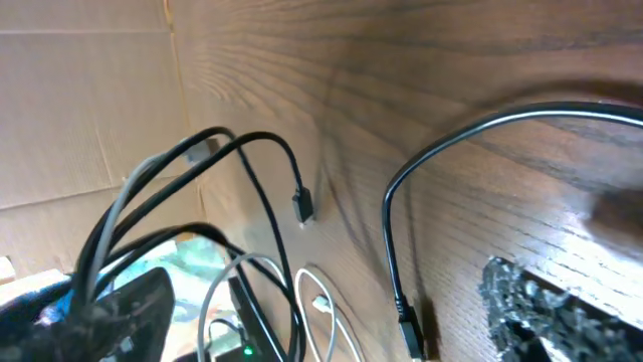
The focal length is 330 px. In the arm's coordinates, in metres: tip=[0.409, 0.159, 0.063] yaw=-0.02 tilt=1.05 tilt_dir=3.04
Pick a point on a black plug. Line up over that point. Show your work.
Black plug: at (302, 199)
Spot straight below the gripper: (481, 235)
Offset right in the picture ~ -0.151 m
Offset up in the picture ~ -0.042 m, after correcting for the viewing angle (in raw pixels, the point is above the landing spot)
Picture right, in the arm's axes = (cos(yaw), sin(yaw)) = (cos(-0.02), sin(-0.02)) = (1.000, -0.020)
Picture up, in the arm's axes = (-sin(yaw), cos(yaw)) = (0.020, 1.000)
Move = offset right * picture right + offset up * picture up = -0.151 * (1.000, -0.020) + (-0.042) * (0.020, 1.000) = (-0.152, -0.039) m
Target = tip + move = (0.409, 0.159) + (-0.152, -0.039) = (0.257, 0.120) m
Length of the move = sqrt((-0.152)**2 + (-0.039)**2) = 0.157 m
Lined up already (within 0.02 m)? 0.157 >= 0.02, so no
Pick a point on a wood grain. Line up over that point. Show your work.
Wood grain: at (356, 75)
Spot straight below the gripper: (481, 235)
Offset right in the picture ~ -0.088 m
Offset up in the picture ~ 0.056 m
Picture right, in the arm's axes = (cos(yaw), sin(yaw)) = (cos(-0.02), sin(-0.02)) = (1.000, -0.020)
Picture up, in the arm's axes = (-sin(yaw), cos(yaw)) = (0.020, 1.000)
Move = offset right * picture right + offset up * picture up = -0.088 * (1.000, -0.020) + 0.056 * (0.020, 1.000) = (-0.087, 0.058) m
Target = tip + move = (0.409, 0.159) + (-0.087, 0.058) = (0.322, 0.217) m
Length of the move = sqrt((-0.087)**2 + 0.058**2) = 0.105 m
Lined up already (within 0.02 m)? 0.105 >= 0.02, so no
